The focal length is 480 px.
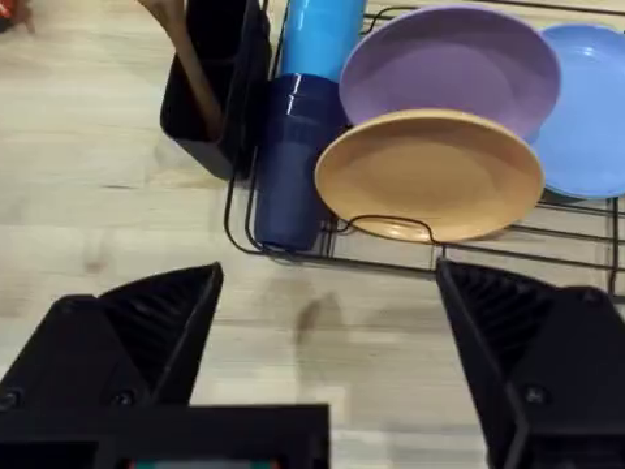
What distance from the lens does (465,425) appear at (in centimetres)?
42.8

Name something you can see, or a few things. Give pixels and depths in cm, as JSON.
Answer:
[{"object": "rack", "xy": [552, 261], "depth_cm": 45.3}]

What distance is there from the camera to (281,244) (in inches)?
15.36

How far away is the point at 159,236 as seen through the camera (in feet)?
1.582

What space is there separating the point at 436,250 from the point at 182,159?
0.276m

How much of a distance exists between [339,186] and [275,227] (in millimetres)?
66

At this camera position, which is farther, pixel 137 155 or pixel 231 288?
pixel 137 155

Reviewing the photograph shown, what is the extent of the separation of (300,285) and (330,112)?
0.167 m

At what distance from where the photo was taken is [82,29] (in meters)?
0.540

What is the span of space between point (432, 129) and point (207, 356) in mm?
289

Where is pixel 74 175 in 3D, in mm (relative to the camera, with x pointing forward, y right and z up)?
(501, -248, 62)

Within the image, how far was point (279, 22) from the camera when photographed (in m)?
0.531

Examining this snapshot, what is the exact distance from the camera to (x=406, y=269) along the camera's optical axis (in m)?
0.453

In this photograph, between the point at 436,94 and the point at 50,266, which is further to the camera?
the point at 50,266

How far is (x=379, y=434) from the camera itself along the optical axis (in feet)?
1.411

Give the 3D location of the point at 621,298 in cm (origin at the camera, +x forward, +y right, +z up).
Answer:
(42.0, 27.6, -5.8)

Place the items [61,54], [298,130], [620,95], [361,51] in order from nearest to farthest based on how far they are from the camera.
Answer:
[361,51] → [298,130] → [620,95] → [61,54]

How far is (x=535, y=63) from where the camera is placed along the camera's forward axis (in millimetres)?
358
